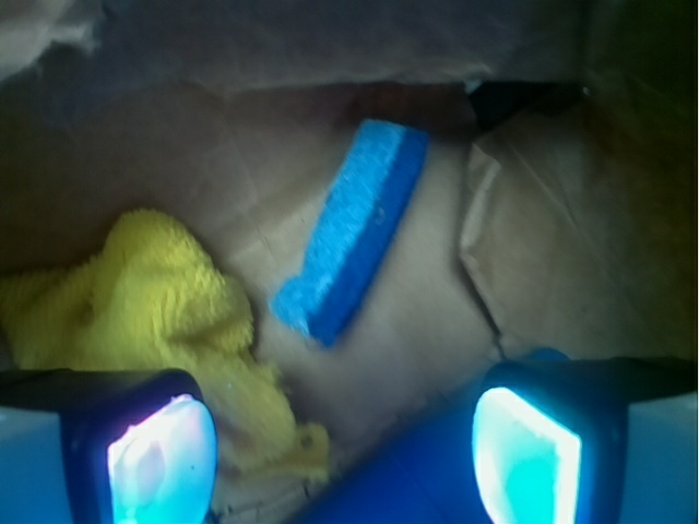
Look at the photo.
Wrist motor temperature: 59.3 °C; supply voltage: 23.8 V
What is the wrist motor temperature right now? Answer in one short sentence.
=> The wrist motor temperature is 59.3 °C.
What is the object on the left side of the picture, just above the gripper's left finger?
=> It is a yellow cloth.
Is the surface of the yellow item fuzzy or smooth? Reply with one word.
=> Fuzzy
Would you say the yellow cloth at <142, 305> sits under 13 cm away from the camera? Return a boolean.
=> True
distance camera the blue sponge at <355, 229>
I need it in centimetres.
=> It's roughly 9.6 cm from the lens.
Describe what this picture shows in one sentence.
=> A gripper with two glowing fingertips looks down into a brown, cardboard-like container holding a blue foam-like block, a fuzzy yellow cloth and another blue object.
